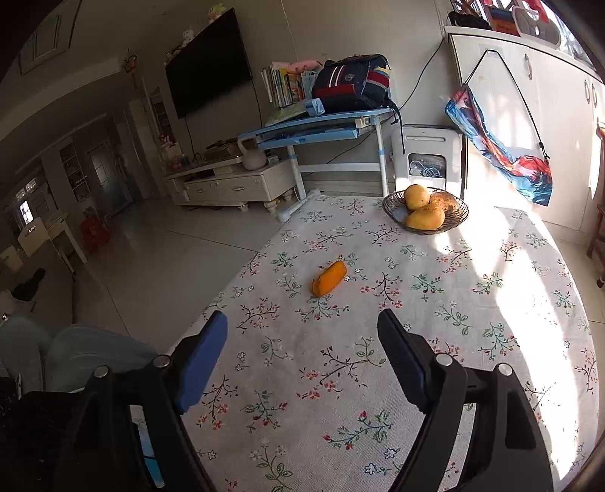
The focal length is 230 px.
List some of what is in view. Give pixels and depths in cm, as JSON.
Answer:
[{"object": "fruit basket", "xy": [425, 210], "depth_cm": 30.5}, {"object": "orange peel", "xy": [329, 278], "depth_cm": 26.1}]

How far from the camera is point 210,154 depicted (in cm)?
171.4

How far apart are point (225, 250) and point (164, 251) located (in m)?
0.668

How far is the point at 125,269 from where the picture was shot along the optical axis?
1541mm

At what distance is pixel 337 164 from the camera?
1.267 m

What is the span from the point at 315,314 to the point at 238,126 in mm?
1936

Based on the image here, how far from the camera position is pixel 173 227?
1939 mm

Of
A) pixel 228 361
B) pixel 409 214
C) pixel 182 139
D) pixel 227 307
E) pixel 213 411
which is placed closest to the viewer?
pixel 213 411

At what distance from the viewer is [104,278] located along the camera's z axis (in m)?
1.529

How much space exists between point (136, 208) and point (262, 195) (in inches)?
131.24

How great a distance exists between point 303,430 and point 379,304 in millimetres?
147

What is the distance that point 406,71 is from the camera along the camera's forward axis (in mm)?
867

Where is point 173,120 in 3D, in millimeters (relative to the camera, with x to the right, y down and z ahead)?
(-1530, -1576, 2107)

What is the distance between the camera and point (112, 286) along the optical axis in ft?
4.500

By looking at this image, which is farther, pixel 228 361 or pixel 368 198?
pixel 368 198

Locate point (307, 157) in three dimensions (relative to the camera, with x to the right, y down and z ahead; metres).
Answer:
(0.033, -0.657, 1.489)

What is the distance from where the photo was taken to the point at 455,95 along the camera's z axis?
2.152 ft

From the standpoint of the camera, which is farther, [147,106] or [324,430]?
[147,106]
